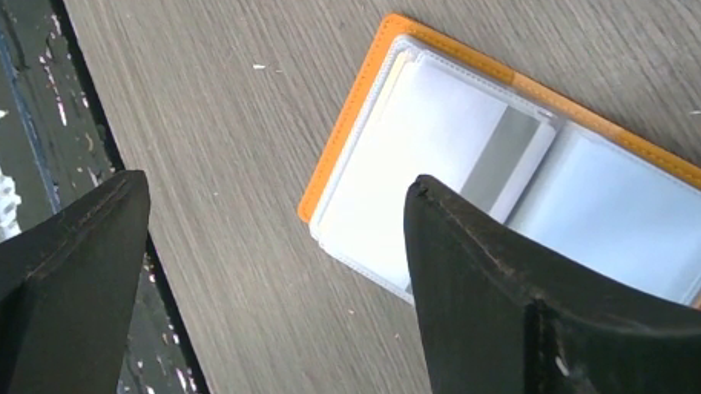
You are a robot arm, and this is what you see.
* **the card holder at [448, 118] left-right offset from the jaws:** 2.5 in right
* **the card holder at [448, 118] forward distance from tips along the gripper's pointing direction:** 2.9 in
